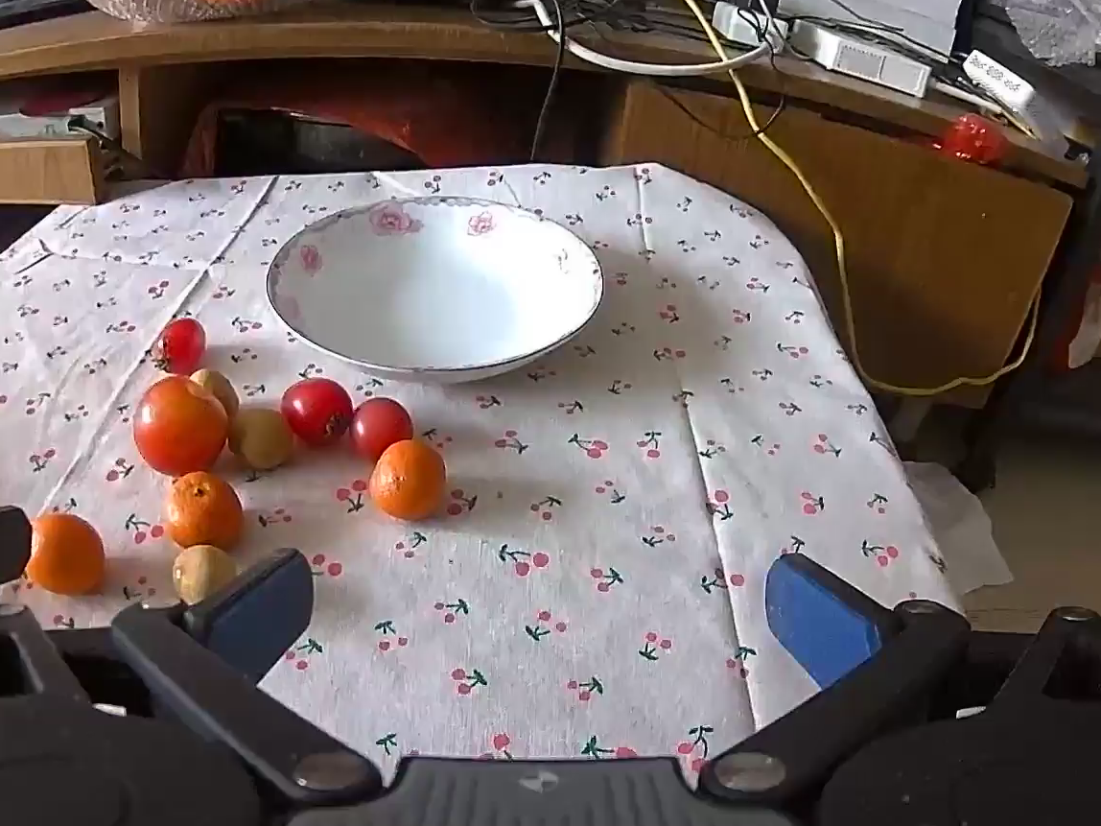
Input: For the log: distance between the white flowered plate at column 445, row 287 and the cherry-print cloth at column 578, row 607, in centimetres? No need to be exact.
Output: approximately 22 cm
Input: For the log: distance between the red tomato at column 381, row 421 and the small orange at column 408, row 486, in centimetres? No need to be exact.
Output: approximately 4 cm
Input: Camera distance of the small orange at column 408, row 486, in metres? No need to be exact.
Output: approximately 0.27 m
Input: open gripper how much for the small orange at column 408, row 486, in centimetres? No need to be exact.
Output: approximately 3 cm
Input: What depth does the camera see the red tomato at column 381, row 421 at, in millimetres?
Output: approximately 302 mm
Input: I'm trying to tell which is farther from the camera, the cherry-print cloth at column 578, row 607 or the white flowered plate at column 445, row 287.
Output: the white flowered plate
